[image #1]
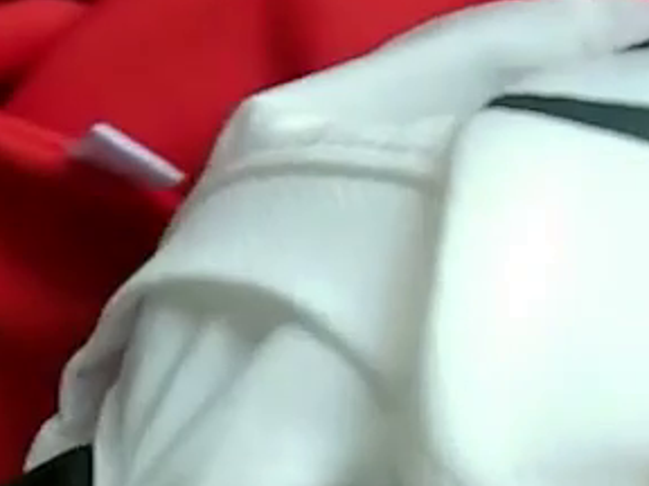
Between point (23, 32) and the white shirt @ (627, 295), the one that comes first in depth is the white shirt @ (627, 295).
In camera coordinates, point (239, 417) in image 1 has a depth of 0.107 m.
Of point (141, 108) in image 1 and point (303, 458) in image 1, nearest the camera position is point (303, 458) in image 1.
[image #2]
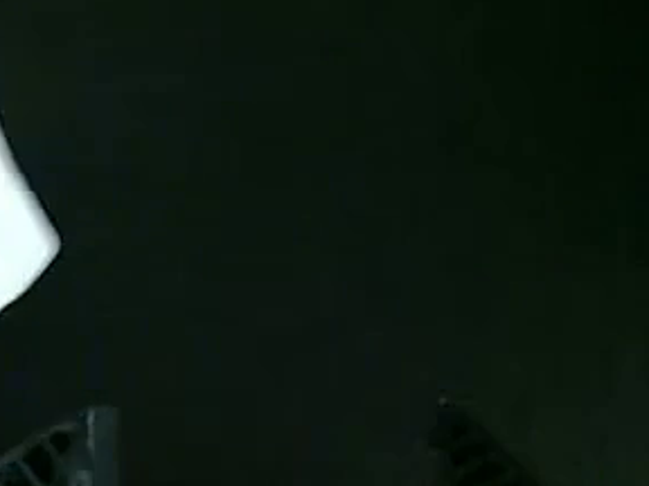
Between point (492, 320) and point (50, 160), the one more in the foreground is point (50, 160).
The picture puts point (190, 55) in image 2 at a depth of 0.193 m.
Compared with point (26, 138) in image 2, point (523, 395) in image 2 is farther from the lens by 0.059 m.
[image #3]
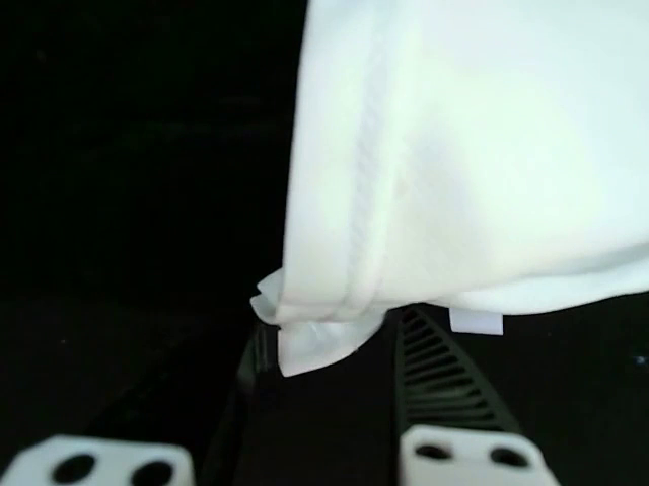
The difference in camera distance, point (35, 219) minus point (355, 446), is -0.023 m.
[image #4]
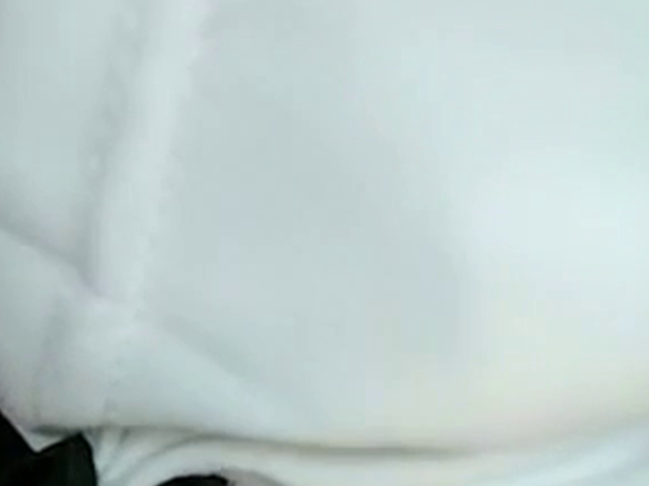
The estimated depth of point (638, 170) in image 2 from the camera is 0.223 m.
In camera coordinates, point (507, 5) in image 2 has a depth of 0.198 m.
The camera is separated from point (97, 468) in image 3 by 0.068 m.
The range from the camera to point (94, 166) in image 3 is 0.120 m.
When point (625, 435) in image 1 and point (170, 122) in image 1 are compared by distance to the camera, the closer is point (625, 435) in image 1.
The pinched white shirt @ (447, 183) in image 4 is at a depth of 0.146 m.
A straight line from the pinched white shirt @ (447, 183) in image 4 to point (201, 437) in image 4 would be 0.050 m long.
